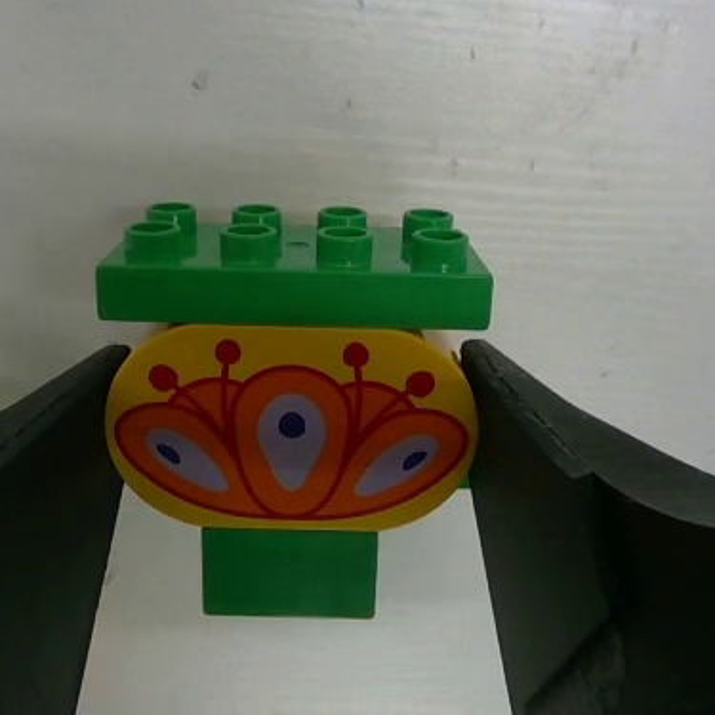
Which is of larger size, the green brick near column 258, row 572 or the pale yellow-and-orange lego?
the pale yellow-and-orange lego
How far is the pale yellow-and-orange lego near column 241, row 428 away from the green brick near column 258, row 572 in cm?
3.1 centimetres
